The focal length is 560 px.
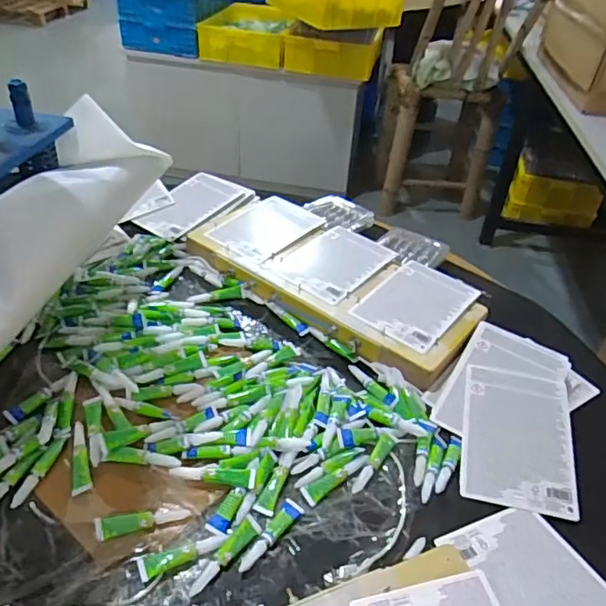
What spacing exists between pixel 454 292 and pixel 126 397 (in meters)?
0.445

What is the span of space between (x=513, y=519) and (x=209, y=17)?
2.547m

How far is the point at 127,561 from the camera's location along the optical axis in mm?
483

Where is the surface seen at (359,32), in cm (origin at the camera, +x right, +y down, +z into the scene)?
(22.2, -106.1, 218.4)

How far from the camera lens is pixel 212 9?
8.234 feet

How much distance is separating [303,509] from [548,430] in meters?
0.289

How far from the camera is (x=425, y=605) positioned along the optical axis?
1.433 ft

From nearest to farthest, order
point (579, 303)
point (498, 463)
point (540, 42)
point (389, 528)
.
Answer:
1. point (389, 528)
2. point (498, 463)
3. point (540, 42)
4. point (579, 303)

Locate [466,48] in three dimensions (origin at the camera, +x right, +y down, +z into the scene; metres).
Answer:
(0.624, -0.974, 2.130)

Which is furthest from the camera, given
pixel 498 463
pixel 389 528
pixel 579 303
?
pixel 579 303

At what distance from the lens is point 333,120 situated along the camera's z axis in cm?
243.7

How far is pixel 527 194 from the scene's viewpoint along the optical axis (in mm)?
2519

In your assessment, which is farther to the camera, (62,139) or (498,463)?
(62,139)

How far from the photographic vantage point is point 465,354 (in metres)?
0.690

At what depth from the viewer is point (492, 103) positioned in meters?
2.329

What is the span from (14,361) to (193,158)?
6.985 ft

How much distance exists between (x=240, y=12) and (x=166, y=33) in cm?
41.7

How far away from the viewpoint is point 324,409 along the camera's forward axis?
62.5 centimetres

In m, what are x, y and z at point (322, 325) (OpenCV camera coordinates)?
(0.026, 0.029, 0.729)

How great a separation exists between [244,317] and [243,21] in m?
2.250

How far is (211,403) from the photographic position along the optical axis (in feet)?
2.019

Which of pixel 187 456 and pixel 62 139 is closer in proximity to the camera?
pixel 187 456
